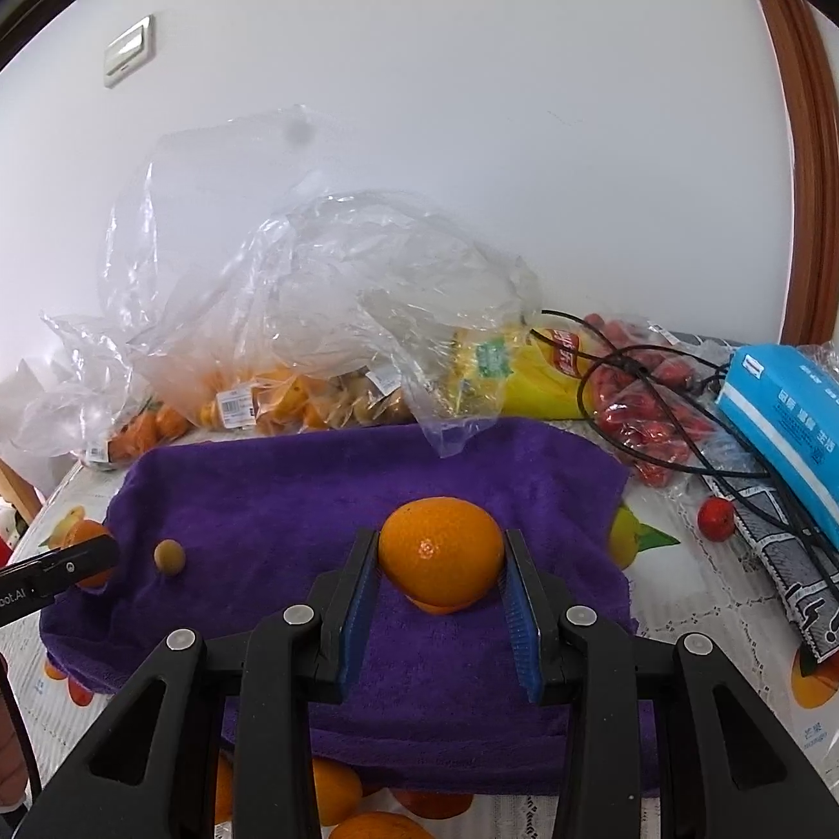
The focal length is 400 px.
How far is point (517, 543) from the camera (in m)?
0.10
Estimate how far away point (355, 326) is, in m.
0.28
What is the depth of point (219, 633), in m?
0.19
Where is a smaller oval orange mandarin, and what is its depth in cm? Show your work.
Position in the image: (441, 548)
Edge pixels: (378, 553), (503, 553)
Size in pixels = 503 - 378 = 125 px
Physical size ≈ 3.4 cm
Distance from the camera = focal length * physical size / size in pixels = 400 * 3.4 / 125 = 10.9 cm
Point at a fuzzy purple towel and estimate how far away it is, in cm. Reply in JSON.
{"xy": [437, 712], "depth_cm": 14.8}
